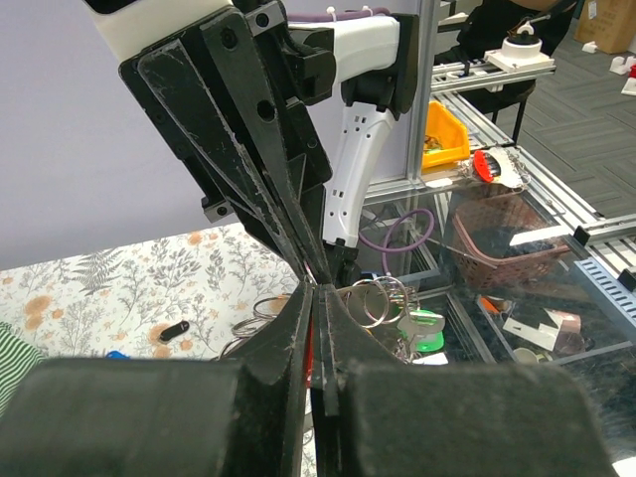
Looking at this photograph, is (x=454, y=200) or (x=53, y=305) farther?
(x=454, y=200)

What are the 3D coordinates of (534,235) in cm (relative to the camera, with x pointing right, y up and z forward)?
(40.3, 1.7, 72.4)

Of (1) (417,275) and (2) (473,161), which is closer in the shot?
(1) (417,275)

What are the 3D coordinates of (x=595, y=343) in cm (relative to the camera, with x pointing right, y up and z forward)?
(40.0, -14.5, 55.5)

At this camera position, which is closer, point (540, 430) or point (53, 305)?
point (540, 430)

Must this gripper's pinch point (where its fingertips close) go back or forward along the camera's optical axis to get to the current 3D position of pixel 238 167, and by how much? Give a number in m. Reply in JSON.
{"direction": "forward", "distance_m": 0.021}

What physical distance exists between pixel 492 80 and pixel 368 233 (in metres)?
0.801

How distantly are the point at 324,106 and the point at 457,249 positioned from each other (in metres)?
0.377

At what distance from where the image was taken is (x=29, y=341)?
25.10 inches

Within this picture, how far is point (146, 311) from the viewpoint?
665mm

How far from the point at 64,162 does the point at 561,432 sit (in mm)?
855

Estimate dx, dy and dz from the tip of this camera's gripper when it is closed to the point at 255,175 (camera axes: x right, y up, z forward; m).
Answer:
(-0.025, 0.049, 0.020)

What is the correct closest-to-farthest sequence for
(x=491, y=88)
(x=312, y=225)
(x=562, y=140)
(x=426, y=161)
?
(x=312, y=225) → (x=426, y=161) → (x=491, y=88) → (x=562, y=140)

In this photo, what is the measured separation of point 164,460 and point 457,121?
0.991 m

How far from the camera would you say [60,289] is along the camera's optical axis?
0.720 m

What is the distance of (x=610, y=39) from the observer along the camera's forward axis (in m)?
3.174

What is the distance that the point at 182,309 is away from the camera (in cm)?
66.2

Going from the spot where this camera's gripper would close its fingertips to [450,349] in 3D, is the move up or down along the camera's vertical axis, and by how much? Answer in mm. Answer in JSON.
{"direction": "down", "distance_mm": 137}

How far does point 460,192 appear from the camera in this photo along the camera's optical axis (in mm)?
836

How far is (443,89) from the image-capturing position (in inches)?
46.91

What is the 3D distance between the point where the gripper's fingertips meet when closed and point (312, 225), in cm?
6.4

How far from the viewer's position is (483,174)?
0.852 meters

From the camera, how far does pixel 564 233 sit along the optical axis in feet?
2.365

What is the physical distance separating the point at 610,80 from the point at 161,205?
3560 millimetres

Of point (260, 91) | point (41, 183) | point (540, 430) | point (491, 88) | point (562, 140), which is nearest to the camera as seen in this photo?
point (540, 430)

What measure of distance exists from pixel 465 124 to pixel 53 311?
1.040 m

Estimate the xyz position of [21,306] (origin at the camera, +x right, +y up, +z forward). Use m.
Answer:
(-0.547, -0.115, 0.697)
